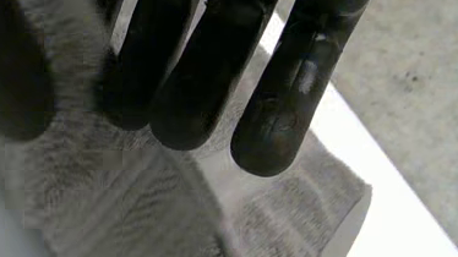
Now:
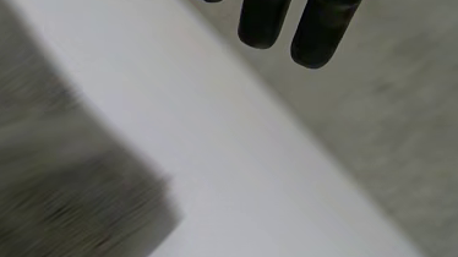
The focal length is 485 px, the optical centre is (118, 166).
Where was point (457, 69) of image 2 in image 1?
out of view
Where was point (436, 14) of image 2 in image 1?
out of view
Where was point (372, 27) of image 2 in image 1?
out of view
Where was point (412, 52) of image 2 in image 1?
out of view
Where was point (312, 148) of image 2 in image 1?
out of view
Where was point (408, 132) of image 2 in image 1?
out of view
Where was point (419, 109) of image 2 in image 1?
out of view
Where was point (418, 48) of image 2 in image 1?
out of view
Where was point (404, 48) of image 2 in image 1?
out of view
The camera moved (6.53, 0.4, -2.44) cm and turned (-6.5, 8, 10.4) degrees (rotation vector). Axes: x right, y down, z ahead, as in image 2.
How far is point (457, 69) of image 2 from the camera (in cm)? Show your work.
Same point in image 1: out of view, so can't triangulate
Depth by eye ≈ 54.4 cm
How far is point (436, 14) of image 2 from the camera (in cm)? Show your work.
Same point in image 1: out of view, so can't triangulate
Depth by eye ≈ 53.6 cm
